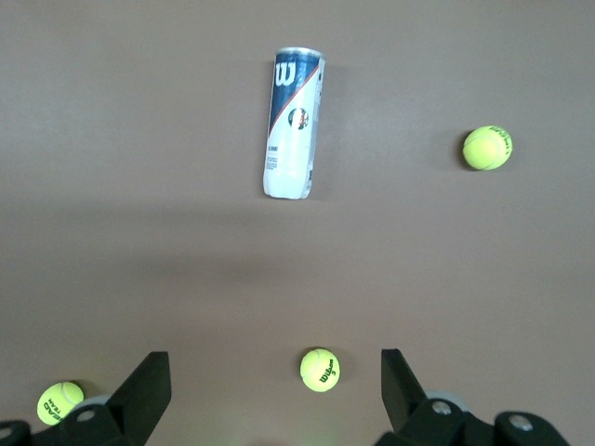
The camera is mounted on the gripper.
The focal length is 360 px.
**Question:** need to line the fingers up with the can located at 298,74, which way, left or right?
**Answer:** right

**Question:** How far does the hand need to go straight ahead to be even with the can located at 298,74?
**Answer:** 359 millimeters

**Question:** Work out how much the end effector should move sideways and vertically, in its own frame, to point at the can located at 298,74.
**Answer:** 13 millimeters right, then 226 millimeters up

